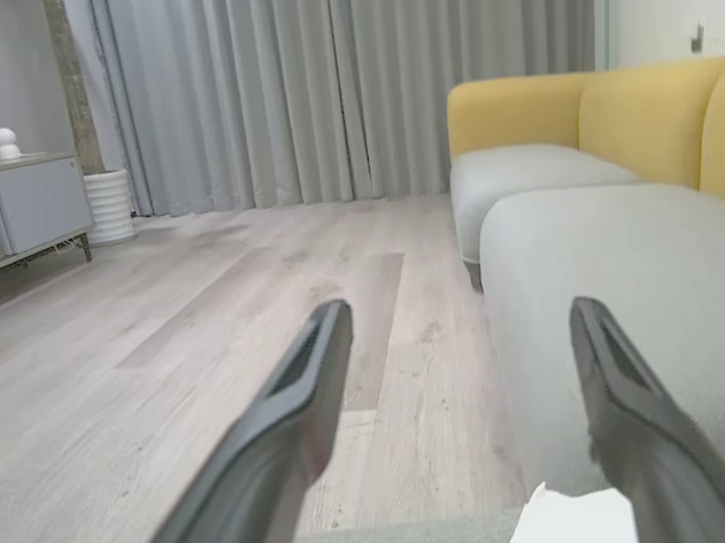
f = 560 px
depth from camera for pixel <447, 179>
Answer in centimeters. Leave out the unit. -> 354.3
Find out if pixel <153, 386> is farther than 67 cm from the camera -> Yes
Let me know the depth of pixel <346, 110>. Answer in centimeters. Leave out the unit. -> 350.2
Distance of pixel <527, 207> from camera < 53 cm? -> No
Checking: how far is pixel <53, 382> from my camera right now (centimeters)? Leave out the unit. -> 155.0
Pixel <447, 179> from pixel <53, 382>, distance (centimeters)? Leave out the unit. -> 254.2
